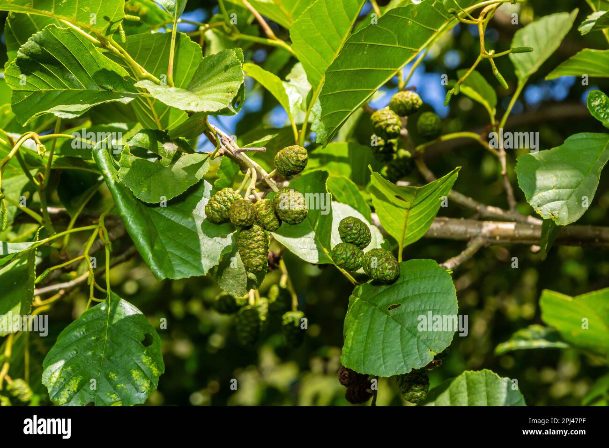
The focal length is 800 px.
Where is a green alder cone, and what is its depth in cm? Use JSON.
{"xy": [253, 248], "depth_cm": 31.5}
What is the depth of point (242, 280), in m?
0.336
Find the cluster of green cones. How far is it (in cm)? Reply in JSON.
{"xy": [261, 210], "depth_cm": 31.6}
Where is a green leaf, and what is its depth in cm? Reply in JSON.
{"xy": [168, 228], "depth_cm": 31.8}
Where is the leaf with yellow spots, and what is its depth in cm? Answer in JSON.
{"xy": [105, 358], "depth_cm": 32.3}
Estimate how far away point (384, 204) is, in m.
0.339
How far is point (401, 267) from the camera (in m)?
0.330
